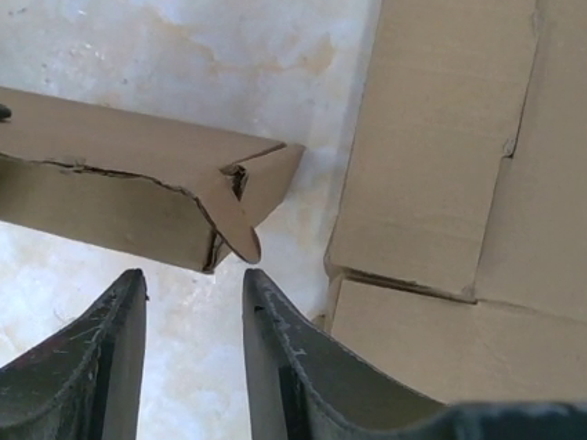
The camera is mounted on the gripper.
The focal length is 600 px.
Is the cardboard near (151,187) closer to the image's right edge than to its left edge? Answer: No
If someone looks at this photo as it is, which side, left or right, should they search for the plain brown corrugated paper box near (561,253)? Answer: Right
